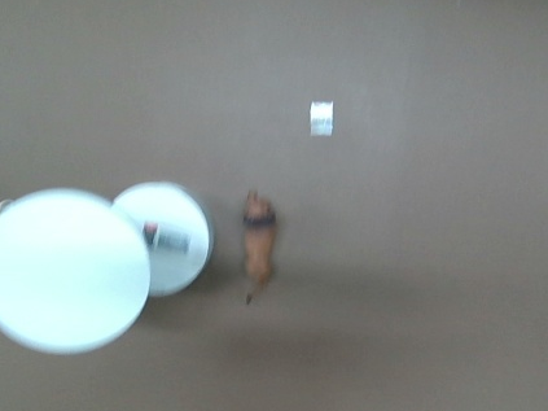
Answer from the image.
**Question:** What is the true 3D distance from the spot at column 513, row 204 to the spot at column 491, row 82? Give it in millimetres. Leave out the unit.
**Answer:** 138

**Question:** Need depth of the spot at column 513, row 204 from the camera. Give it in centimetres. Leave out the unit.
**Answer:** 55.5

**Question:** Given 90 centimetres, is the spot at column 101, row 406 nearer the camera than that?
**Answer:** Yes.

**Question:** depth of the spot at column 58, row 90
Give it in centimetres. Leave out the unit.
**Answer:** 57.7

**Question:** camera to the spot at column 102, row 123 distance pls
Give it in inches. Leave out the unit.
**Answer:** 22.7

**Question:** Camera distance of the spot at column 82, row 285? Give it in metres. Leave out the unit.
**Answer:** 0.369

